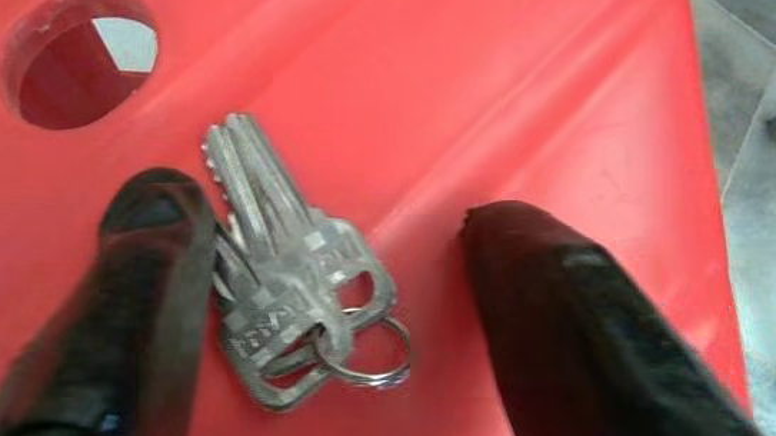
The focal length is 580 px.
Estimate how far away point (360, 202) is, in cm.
10.4
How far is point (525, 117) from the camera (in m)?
0.111
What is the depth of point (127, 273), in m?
0.068
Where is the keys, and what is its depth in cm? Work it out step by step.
Location: (292, 282)
Endpoints: (267, 136), (325, 381)
Apparent span = sqrt((325 - 267)^2 + (381 - 136)^2) = 252 px
Actual span ≈ 4.5 cm
Depth = focal length * actual span / apparent span = 580 * 4.5 / 252 = 10.4 cm
